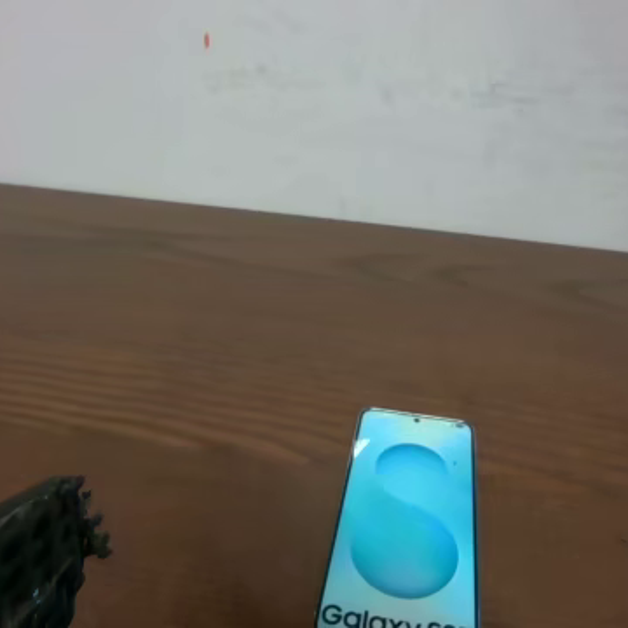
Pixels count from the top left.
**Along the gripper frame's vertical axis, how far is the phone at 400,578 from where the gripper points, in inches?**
down by 5.6 inches

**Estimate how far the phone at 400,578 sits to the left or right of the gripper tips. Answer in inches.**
right by 0.7 inches

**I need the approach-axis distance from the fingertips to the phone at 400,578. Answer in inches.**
approximately 4.1 inches

